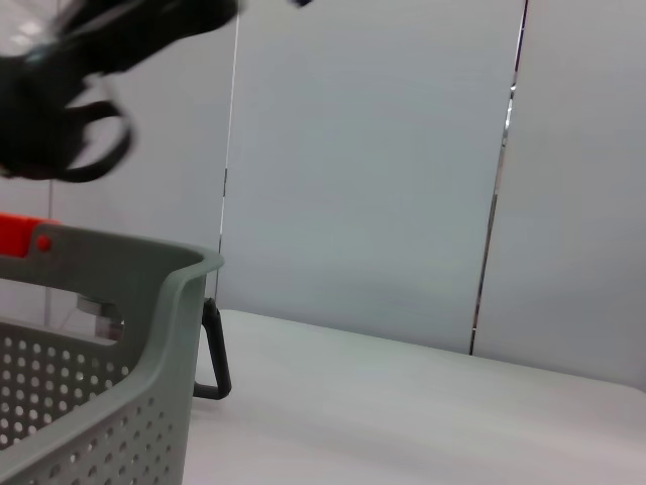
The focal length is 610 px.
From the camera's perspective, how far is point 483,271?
84.7cm

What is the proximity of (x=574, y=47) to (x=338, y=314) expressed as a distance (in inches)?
18.65

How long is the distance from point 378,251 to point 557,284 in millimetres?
243

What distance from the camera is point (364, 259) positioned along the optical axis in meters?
0.89

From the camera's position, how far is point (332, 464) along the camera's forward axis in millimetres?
505

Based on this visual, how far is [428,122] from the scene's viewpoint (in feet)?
2.75

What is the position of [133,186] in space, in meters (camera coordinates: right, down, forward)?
(-0.277, -0.092, 0.940)

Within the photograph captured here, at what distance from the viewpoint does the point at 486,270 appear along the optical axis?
84.6cm

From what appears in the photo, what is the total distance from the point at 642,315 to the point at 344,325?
0.40m

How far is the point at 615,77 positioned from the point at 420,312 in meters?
0.39

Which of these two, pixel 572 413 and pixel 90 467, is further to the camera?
pixel 572 413

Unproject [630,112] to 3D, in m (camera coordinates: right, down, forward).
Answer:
(0.392, -0.167, 0.775)

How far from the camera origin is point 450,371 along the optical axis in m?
0.76

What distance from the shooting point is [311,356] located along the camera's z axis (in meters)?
0.76

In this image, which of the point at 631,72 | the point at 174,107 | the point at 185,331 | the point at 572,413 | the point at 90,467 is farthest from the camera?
the point at 174,107

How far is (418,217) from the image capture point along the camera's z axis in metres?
0.86

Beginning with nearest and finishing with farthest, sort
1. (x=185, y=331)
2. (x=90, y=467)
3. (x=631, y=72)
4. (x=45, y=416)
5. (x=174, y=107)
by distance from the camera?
1. (x=90, y=467)
2. (x=185, y=331)
3. (x=45, y=416)
4. (x=631, y=72)
5. (x=174, y=107)

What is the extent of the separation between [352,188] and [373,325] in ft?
0.67

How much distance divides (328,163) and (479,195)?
21.5cm

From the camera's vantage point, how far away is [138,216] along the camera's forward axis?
37.25 inches

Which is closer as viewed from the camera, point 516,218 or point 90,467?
point 90,467

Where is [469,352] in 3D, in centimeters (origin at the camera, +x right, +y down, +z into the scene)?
(21.6, 14.8, 86.6)

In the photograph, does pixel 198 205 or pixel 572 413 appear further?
pixel 198 205
